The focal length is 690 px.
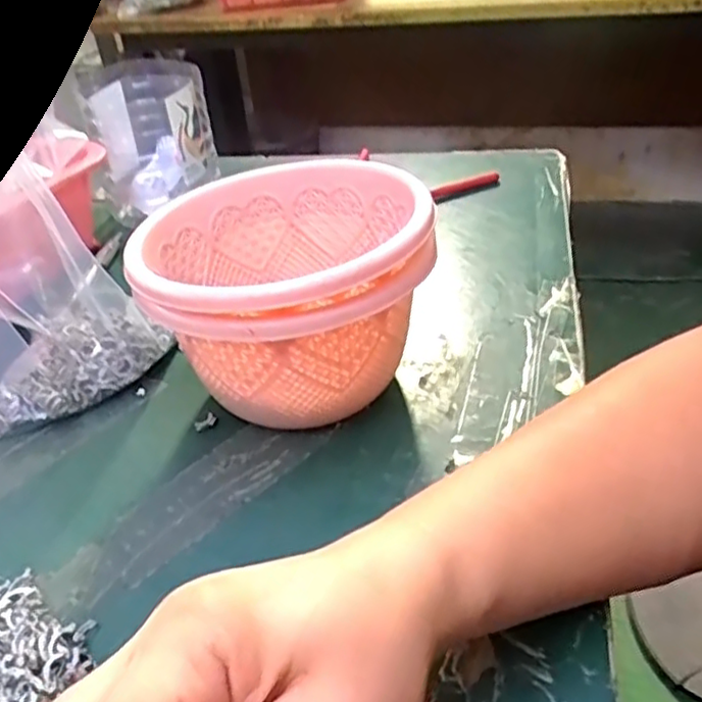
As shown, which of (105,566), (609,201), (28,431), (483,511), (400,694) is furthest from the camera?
(609,201)

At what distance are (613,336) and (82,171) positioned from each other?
1397 millimetres

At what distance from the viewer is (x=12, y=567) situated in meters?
0.303

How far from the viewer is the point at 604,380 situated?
28.1 centimetres

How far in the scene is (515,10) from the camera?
1.202 metres

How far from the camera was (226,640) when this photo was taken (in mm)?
164

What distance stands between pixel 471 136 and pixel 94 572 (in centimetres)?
193.8

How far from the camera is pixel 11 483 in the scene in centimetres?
34.9

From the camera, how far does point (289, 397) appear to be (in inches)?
12.87

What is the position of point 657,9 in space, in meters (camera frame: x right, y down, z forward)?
(0.491, -0.547, 1.101)

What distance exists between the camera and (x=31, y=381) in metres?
0.388

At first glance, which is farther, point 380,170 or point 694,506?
point 380,170

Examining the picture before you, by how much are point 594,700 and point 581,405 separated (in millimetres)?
103

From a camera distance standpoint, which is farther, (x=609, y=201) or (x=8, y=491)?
(x=609, y=201)

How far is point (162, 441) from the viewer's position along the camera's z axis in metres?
0.363

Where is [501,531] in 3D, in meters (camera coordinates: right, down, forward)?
(0.047, 0.056, 0.214)

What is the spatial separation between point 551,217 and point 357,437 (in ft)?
0.884

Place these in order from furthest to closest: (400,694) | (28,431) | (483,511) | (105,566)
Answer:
(28,431), (105,566), (483,511), (400,694)

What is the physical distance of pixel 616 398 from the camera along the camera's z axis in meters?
0.269

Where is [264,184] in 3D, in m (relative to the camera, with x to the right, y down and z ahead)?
(-0.049, -0.095, 0.391)

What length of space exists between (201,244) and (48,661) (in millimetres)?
220

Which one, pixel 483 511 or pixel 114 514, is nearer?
pixel 483 511

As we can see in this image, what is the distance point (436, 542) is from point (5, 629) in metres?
0.179
